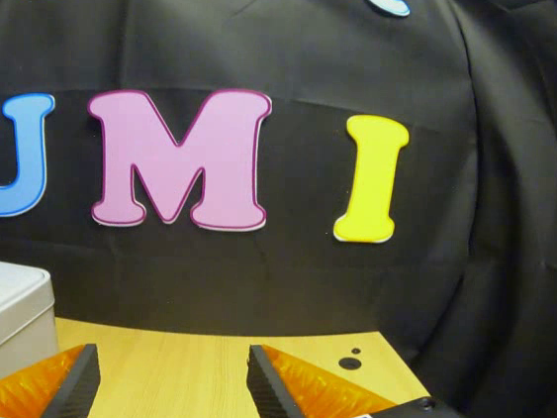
Prompt: Quick sanity check: the spot at pixel [259, 116] more than 100cm out from the camera? Answer yes or no.
Response: no

Prompt: What's the 3D distance the spot at pixel [400, 125] to the spot at pixel [212, 361], in centimeters? A rough figure will do.
Response: The real-world distance between the spot at pixel [400, 125] and the spot at pixel [212, 361] is approximately 84cm.

Prompt: Distance of the spot at pixel [212, 361] from the lens, in centimeters? A rough figure will do.
Response: The spot at pixel [212, 361] has a depth from the camera of 69cm.

Prompt: what is the distance from camera to the spot at pixel [400, 125] minus the distance to the spot at pixel [265, 26]
I need it in centimeters. A rough figure will do.
Response: The depth gap between the spot at pixel [265, 26] and the farther spot at pixel [400, 125] is 12cm.

Prompt: Measure the spot at pixel [231, 223] to the spot at pixel [51, 68], straight line. I need it in centimeters. A rough figure will do.
Response: Straight-line distance, the spot at pixel [231, 223] to the spot at pixel [51, 68]: 61cm.

